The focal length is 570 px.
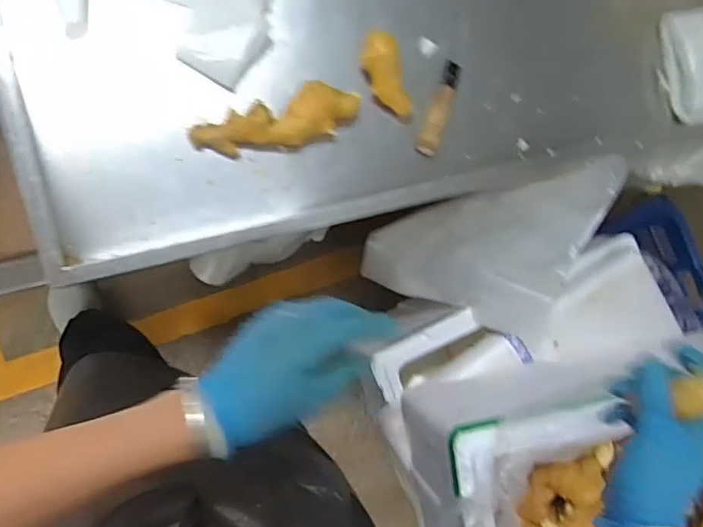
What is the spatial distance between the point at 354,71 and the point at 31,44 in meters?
0.331

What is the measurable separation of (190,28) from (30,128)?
0.644 feet

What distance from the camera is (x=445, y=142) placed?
25.80 inches

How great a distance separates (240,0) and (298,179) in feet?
0.648

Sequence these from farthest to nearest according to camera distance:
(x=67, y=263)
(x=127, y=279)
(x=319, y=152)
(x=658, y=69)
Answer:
(x=127, y=279)
(x=658, y=69)
(x=319, y=152)
(x=67, y=263)

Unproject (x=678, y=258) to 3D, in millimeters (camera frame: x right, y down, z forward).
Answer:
(734, -11, 1264)

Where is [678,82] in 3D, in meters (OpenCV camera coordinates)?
(0.408, -0.226, 0.703)

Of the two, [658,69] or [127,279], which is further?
[127,279]

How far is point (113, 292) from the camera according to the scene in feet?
4.141

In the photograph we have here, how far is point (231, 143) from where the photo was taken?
1.996 feet

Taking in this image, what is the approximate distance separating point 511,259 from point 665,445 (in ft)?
1.215

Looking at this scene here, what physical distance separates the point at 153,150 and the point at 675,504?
56.9 centimetres

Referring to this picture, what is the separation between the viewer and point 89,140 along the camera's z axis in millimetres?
591

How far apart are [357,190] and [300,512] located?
0.350 metres

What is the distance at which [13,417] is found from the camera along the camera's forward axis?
1.317m

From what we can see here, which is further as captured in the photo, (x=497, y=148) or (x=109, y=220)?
(x=497, y=148)

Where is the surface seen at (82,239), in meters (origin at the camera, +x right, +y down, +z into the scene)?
(-0.275, -0.025, 0.583)

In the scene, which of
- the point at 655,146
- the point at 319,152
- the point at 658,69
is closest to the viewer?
the point at 319,152

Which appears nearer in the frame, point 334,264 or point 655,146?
point 655,146

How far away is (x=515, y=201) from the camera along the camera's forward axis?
2.391 ft

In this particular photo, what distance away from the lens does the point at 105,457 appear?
373 millimetres

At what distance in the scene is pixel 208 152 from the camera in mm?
616

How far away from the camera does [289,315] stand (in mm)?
427
